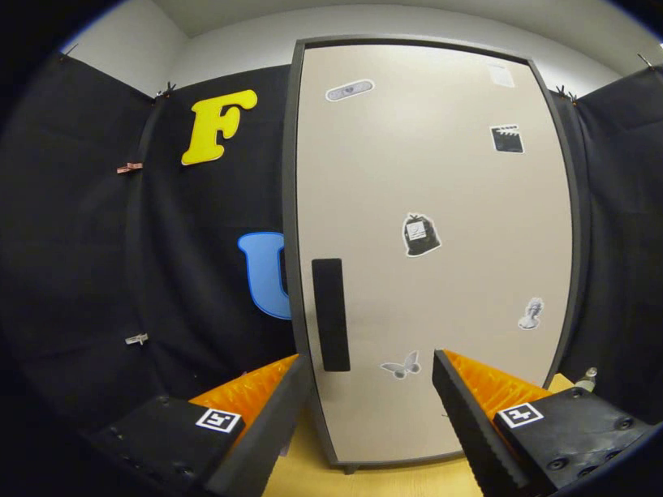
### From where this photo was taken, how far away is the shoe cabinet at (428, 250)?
27.3 centimeters.

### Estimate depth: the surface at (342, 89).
Roughly 27.5 centimeters from the viewpoint.

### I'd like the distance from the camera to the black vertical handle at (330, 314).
It's roughly 29.1 centimeters from the lens.

